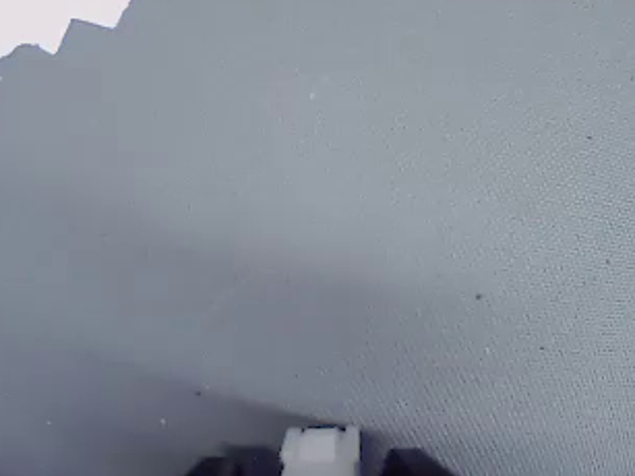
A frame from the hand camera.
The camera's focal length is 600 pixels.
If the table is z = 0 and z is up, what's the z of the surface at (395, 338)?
0.0 cm

